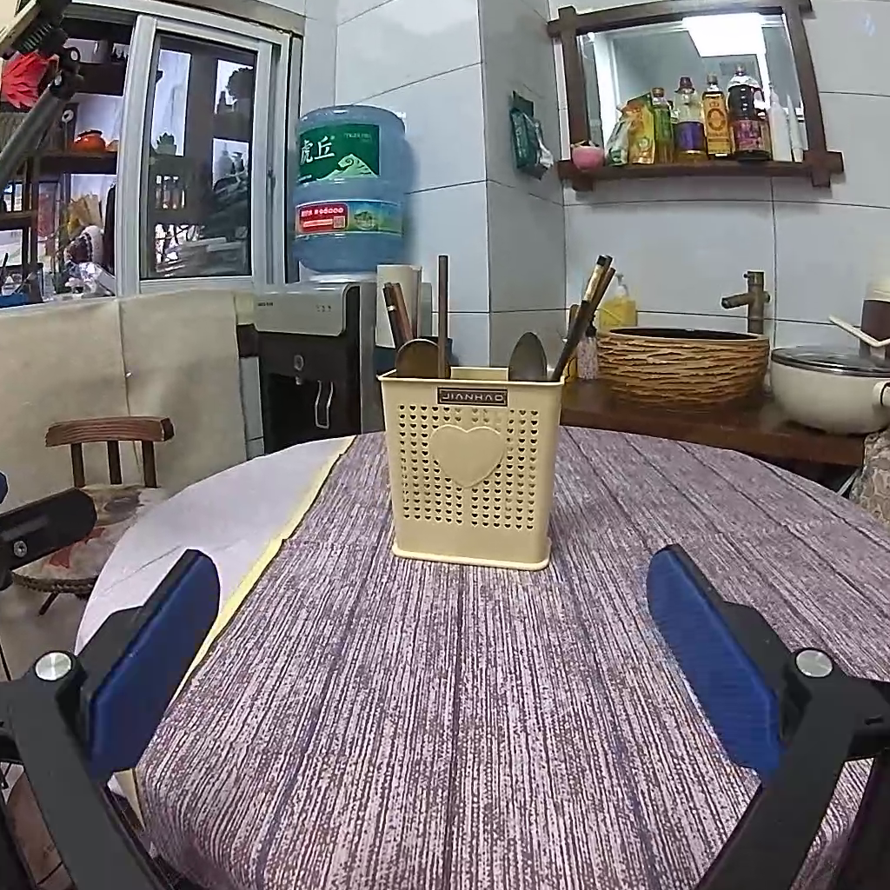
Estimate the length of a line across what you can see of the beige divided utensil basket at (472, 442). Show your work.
Real size ≈ 13.0 cm
Opposite edges: (389, 461), (553, 471)
Apparent size = √((553 − 389)² + (471 − 461)²) = 164 px
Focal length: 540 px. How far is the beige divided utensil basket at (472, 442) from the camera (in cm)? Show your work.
Distance = focal length × real size / apparent size = 540 × 13.0 / 164 = 42.8 cm
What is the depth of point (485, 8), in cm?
104.3
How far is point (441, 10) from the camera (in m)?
1.084
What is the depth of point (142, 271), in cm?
104.5
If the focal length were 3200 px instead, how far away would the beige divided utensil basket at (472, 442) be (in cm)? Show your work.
Distance = focal length × real size / apparent size = 3200 × 13.0 / 164 = 253.7 cm
